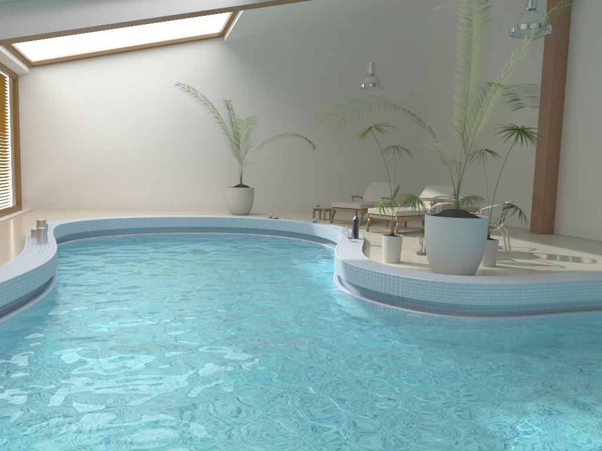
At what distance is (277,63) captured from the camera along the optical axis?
13140 mm

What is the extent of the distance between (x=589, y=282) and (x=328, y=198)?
358 inches

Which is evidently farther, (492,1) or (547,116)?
(492,1)

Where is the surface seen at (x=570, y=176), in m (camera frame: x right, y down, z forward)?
(4.97, -0.91, 9.62)

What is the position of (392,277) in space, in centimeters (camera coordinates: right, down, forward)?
(91, 52, 517)

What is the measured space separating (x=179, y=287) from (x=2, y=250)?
239cm

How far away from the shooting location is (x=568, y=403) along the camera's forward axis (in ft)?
10.2

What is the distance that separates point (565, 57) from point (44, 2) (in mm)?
8780

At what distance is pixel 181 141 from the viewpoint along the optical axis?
41.6 ft

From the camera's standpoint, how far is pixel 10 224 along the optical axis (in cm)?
912

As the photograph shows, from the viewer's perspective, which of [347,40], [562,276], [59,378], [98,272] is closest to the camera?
[59,378]

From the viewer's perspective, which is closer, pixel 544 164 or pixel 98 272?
pixel 98 272

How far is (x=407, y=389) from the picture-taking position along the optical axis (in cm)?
324

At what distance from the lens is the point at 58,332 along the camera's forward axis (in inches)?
163

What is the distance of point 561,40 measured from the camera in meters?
9.60

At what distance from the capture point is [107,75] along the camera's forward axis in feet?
39.6

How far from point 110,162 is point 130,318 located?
8.59 m

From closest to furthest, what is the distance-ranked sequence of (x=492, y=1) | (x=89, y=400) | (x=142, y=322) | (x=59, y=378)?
(x=89, y=400)
(x=59, y=378)
(x=142, y=322)
(x=492, y=1)

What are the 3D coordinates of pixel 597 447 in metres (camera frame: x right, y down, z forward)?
(1.48, 1.11, 2.60)

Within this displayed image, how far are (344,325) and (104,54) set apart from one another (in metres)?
10.0

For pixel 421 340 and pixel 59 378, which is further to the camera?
pixel 421 340

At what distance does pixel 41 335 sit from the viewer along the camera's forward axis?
4.04 meters

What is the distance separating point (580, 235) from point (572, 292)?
4.93 meters
